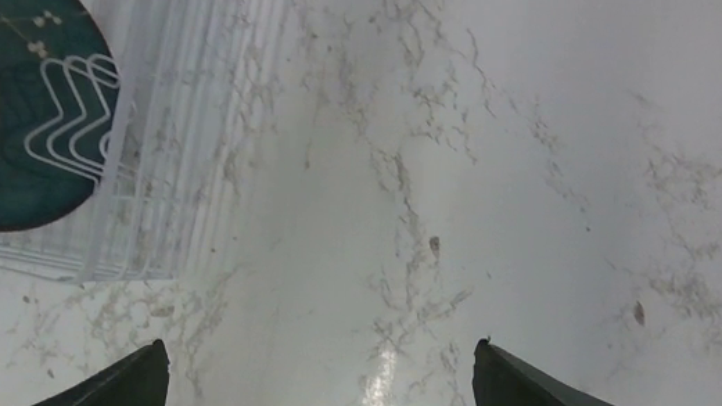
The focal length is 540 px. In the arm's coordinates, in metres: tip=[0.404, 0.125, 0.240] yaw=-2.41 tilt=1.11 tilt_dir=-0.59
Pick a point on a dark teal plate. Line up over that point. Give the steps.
Dark teal plate: pixel (33, 24)
Going straight down, the gripper lands at: (473, 372)
Offset right in the picture ≈ -0.314 m
Offset up in the picture ≈ 0.281 m
Picture right, in the arm's axes = (cos(yaw), sin(yaw)) = (cos(-2.41), sin(-2.41)) = (-0.744, -0.668)
Picture up, in the arm's axes = (-sin(yaw), cos(yaw)) = (0.668, -0.744)
Move = offset right × picture right + offset up × picture up = -0.314 × (-0.744, -0.668) + 0.281 × (0.668, -0.744) = (0.421, 0.001) m
Target = tip + move = (0.404, 0.125) + (0.421, 0.001) = (0.825, 0.126) m
Distance to move = √(0.421² + 0.001²) = 0.421 m
Lined up before the move (within 0.02 m)? 0.421 ≥ 0.02, so no
